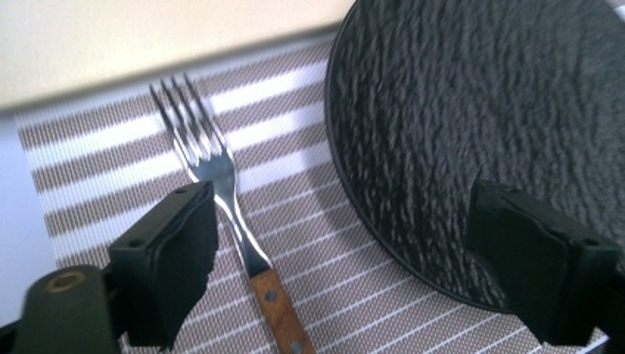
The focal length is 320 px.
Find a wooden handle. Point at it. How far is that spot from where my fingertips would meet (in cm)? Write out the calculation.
Where the fingertips would meet: at (337, 201), depth ≈ 11.2 cm
Wooden handle: at (267, 288), depth ≈ 15.4 cm
Forward = object depth − fingertip depth = 15.4 − 11.2 = 4.2 cm
Right of the fingertips ≈ -3.0 cm
Down from the fingertips ≈ 4.5 cm
Total distance = √(forward² + right² + down²) = √(4.2² + (-3.0)² + 4.5²) = 6.8 cm
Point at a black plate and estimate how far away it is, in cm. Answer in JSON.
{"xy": [476, 87], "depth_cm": 18.8}
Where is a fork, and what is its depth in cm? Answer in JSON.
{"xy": [196, 136], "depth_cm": 16.9}
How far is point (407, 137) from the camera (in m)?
0.17
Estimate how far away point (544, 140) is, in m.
0.19
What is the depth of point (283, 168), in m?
0.17
